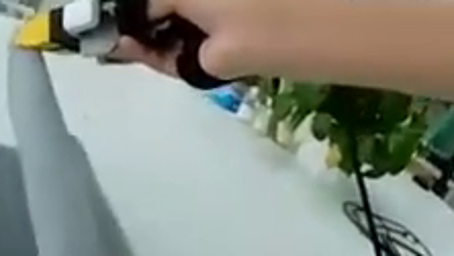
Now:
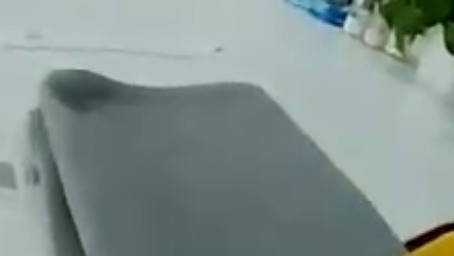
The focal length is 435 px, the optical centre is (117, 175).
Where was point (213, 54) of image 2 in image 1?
[80, 121]
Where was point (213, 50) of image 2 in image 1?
[82, 118]
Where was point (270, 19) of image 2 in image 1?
[161, 100]
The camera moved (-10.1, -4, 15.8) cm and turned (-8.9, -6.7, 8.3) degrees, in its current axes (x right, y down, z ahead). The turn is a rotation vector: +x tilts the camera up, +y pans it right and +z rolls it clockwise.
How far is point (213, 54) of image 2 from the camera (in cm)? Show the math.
Same point in image 1: (80, 121)
Lens distortion: too large to triangulate
Depth by eye ≈ 43.6 cm
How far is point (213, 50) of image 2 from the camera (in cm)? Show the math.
Same point in image 1: (82, 118)
Lens distortion: too large to triangulate
Depth by eye ≈ 44.5 cm
